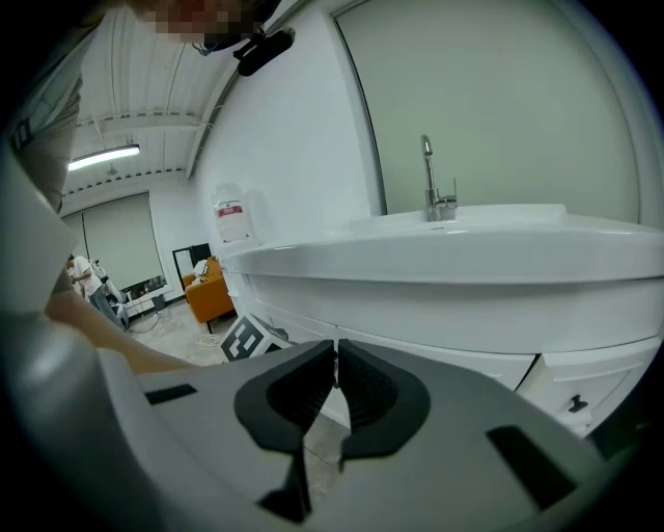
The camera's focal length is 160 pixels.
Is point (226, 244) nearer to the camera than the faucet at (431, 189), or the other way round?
The faucet at (431, 189).
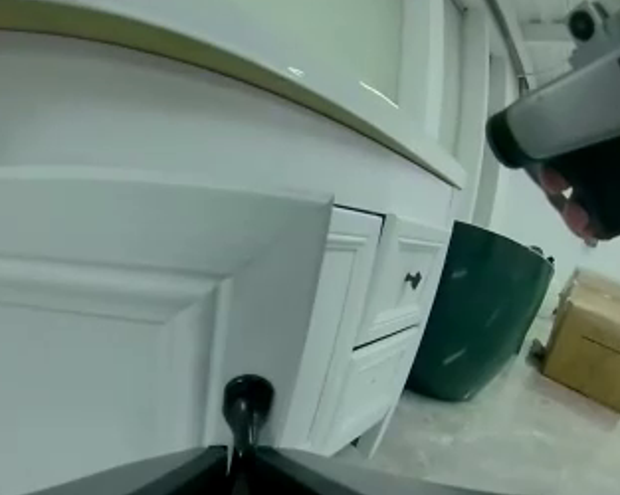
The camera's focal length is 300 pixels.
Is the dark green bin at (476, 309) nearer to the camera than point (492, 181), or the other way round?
The dark green bin at (476, 309).
